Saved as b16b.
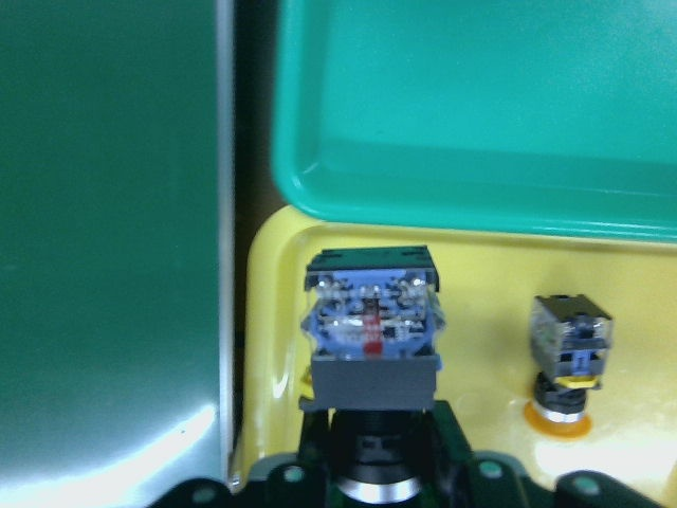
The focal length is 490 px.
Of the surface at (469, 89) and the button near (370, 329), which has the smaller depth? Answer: It looks like the button near (370, 329) is nearer.
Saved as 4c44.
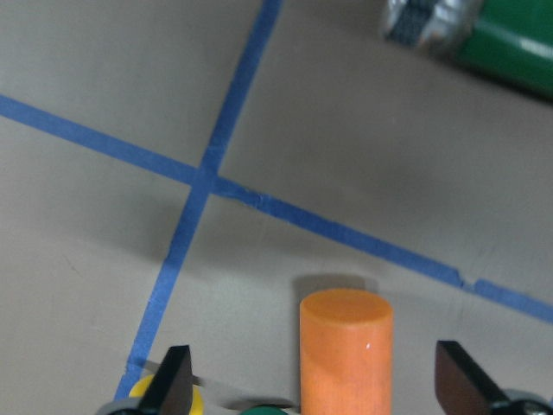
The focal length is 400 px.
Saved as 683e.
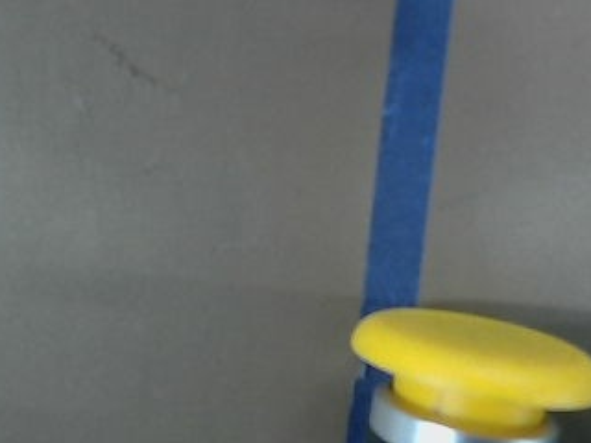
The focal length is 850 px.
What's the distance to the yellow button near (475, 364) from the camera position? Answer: About 5.0 in from the camera.
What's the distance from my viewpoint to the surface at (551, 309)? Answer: The camera is 6.2 in from the surface at (551, 309).
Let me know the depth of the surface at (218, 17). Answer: 6.1 in from the camera.
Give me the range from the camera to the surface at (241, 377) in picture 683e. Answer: About 6.2 in.
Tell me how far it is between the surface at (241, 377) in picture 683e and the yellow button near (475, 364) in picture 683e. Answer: Around 1.9 in.
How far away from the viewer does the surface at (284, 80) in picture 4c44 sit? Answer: Around 8.1 in.
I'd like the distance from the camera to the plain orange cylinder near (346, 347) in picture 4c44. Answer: Around 7.6 in.
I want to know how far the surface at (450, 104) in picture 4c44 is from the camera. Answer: It's 8.1 in away.
